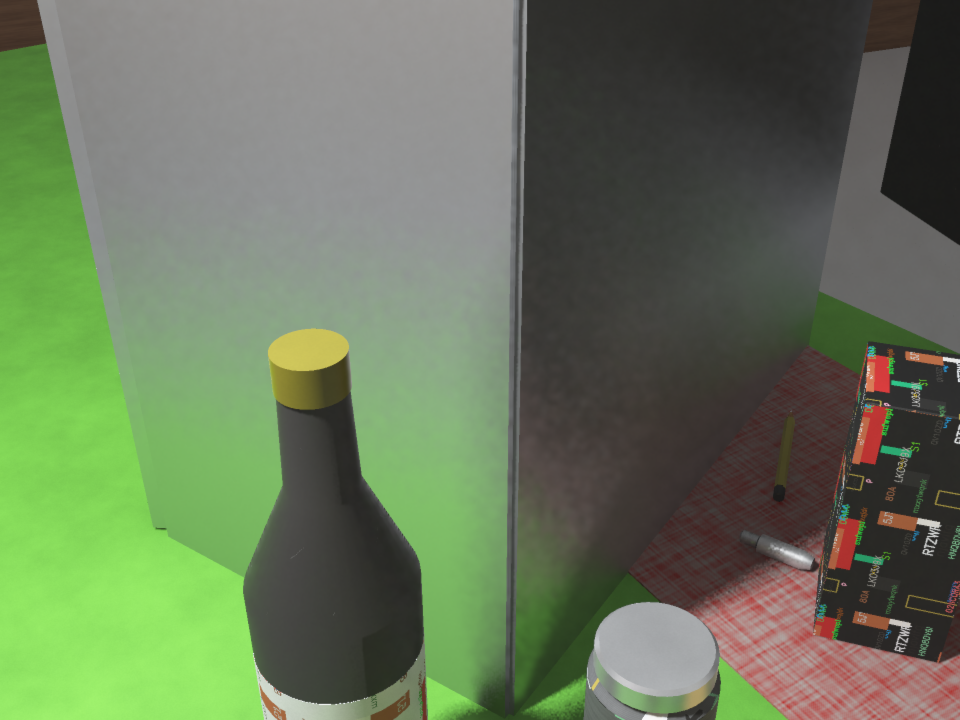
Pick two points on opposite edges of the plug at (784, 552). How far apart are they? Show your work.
Actual size ≈ 5.1 cm
Edges: (740, 535), (813, 564)
Size in the image = sqrt((813 - 740)^2 + (564 - 535)^2) = 79 px
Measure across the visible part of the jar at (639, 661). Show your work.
Actual size ≈ 5.8 cm
Edges: (589, 661), (718, 661)
Size in the image = 718 - 589 = 129 px
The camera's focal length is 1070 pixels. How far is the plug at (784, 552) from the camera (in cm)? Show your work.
Depth = focal length * actual size / size in the image = 1070 * 5.1 / 79 = 69.1 cm
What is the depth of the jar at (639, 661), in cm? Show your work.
Depth = focal length * actual size / size in the image = 1070 * 5.8 / 129 = 48.1 cm
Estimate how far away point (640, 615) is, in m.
0.511
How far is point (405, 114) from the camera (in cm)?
46.2
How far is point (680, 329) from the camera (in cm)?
66.9
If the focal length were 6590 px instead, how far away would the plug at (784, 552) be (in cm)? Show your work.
Depth = focal length * actual size / size in the image = 6590 * 5.1 / 79 = 425.4 cm
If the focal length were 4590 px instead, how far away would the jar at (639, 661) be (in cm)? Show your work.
Depth = focal length * actual size / size in the image = 4590 * 5.8 / 129 = 206.4 cm
